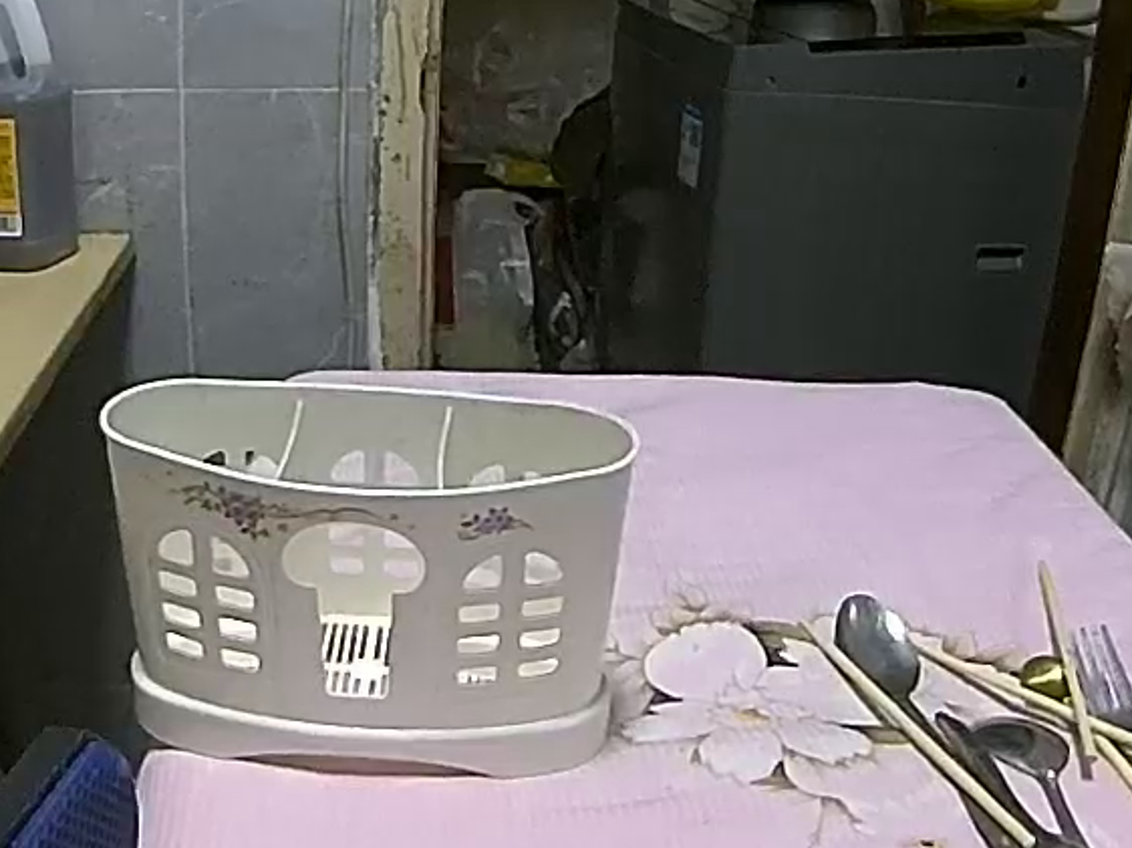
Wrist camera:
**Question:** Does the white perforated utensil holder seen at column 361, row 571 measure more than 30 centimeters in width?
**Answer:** No.

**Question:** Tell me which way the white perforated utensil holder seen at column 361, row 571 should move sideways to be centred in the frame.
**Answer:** Right.

